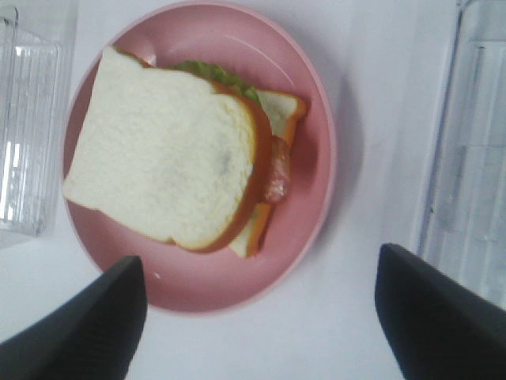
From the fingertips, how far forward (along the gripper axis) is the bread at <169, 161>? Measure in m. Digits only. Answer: 0.113
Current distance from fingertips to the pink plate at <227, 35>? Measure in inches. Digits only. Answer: 7.5
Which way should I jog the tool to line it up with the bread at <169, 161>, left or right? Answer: left
